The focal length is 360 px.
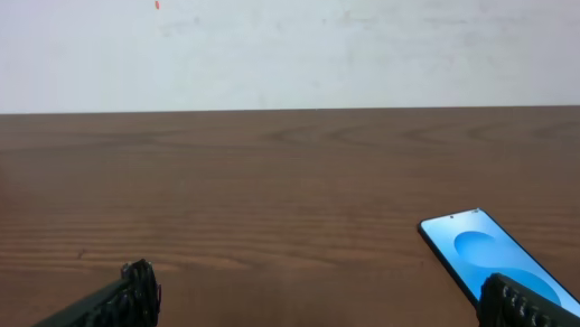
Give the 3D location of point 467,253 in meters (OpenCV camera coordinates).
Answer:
(0.158, 0.080, 0.311)

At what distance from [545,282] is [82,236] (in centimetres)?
42.1

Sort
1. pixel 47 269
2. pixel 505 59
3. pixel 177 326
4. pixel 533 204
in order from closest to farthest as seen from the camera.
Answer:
pixel 177 326 < pixel 47 269 < pixel 533 204 < pixel 505 59

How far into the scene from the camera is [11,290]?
0.317 m

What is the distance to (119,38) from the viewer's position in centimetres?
58.0

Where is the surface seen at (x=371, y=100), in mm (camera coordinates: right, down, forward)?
(137, -107, 606)

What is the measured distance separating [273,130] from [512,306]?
0.489m

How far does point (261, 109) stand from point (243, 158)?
0.162m

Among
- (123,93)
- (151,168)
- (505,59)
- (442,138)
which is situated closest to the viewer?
(151,168)

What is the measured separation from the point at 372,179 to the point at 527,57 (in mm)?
364

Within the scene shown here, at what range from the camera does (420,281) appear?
297 mm

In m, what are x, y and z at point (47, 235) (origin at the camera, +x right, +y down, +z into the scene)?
(-0.238, 0.071, 0.374)

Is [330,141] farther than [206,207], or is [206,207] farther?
[330,141]

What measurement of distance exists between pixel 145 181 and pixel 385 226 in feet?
0.943

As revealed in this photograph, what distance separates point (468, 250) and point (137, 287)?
11.77 inches

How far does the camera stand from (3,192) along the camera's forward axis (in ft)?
1.462

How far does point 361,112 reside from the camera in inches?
23.64

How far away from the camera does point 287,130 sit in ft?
1.819

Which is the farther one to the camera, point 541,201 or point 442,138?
point 442,138

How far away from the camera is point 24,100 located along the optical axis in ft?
2.102

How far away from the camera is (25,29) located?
0.582m

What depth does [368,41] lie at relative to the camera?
55.7cm

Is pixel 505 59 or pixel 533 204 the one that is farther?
pixel 505 59
